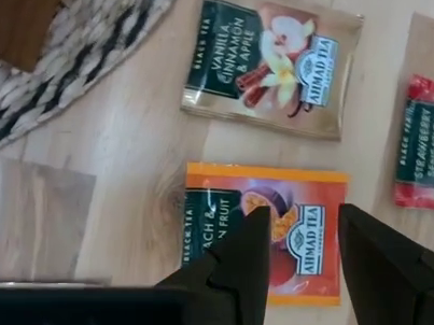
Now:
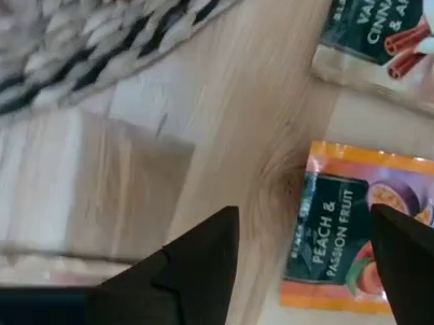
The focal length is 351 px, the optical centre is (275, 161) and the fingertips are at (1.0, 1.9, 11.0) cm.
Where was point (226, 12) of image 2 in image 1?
[111, 72]
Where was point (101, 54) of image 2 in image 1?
[12, 113]
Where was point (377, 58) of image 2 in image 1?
[232, 94]
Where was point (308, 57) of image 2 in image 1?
[178, 99]
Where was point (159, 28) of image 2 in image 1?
[58, 89]
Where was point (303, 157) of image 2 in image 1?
[184, 177]
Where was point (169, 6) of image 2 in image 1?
[64, 72]
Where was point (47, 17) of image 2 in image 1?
out of view
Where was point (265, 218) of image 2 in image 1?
[160, 230]
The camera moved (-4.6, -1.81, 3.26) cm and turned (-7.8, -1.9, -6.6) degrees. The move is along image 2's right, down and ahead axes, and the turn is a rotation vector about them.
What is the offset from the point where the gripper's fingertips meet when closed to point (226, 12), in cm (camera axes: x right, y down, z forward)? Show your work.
Same point in image 1: (111, 72)
Lens distortion: small
With the camera's turn undone = (111, 72) rotated by (7.8, 1.9, 6.6) degrees = (132, 2)
Disparity in x = 132 - 226 = -94 px
Pixels from centre = 132 - 275 = -143 px
Depth = (focal length * move right - pixels from centre * move ahead) / disparity = (351 * (-4.6) - (-143) * 3.26) / (-94) = (-1614.6 - (-466.18)) / (-94) = -1148.42 / (-94) = 12.2 cm
Right of the camera = (x - centre x) * depth / focal length = (226 - 275) * 12.2 / 351 = -1.7 cm
Down from the camera = (y - centre y) * depth / focal length = (12 - 161) * 12.2 / 351 = -5.2 cm
From the fingertips = (right, down, depth) - fingertips = (-1.7, -5.2, 12.2) - (1.0, 1.9, 11.0) = (-2.7, -7.1, 1.2) cm
Is that point where the fingertips would close? no
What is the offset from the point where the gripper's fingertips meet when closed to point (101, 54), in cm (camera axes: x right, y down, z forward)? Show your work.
Same point in image 1: (12, 113)
Lens distortion: small
With the camera's turn undone = (12, 113) rotated by (7.8, 1.9, 6.6) degrees = (31, 35)
Disparity in x = 31 - 101 = -70 px
Pixels from centre = 31 - 275 = -244 px
Depth = (focal length * move right - pixels from centre * move ahead) / disparity = (351 * (-4.6) - (-244) * 3.26) / (-70) = (-1614.6 - (-795.44)) / (-70) = -819.16 / (-70) = 11.7 cm
Right of the camera = (x - centre x) * depth / focal length = (101 - 275) * 11.7 / 351 = -5.8 cm
Down from the camera = (y - centre y) * depth / focal length = (54 - 161) * 11.7 / 351 = -3.6 cm
From the fingertips = (right, down, depth) - fingertips = (-5.8, -3.6, 11.7) - (1.0, 1.9, 11.0) = (-6.8, -5.5, 0.7) cm
Is that point where the fingertips would close? no
